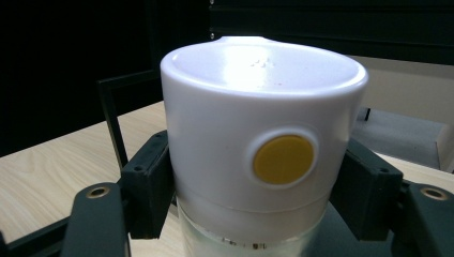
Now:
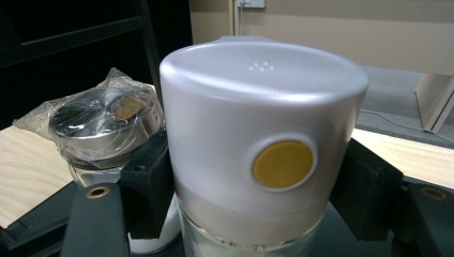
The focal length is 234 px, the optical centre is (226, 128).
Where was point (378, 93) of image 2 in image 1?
[397, 139]
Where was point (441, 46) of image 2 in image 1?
out of view
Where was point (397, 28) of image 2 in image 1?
[412, 80]
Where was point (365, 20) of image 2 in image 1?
[382, 71]
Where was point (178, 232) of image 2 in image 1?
hidden
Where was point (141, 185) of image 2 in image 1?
on the gripper
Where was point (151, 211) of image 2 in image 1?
on the gripper
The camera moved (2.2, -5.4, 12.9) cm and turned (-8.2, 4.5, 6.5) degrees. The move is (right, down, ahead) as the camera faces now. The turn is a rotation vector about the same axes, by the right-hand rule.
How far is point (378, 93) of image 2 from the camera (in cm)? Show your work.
Match in image 1: (397, 139)
Lens distortion: small
With the camera's turn undone = (397, 139) rotated by (8.2, -4.5, -6.5) degrees = (370, 88)
Shift in x = 370 - 378 = -8 px, too small to triangulate
Estimated depth ≈ 171.3 cm
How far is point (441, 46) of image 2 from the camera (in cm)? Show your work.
Match in image 1: out of view, so can't triangulate
Estimated depth ≈ 108.2 cm
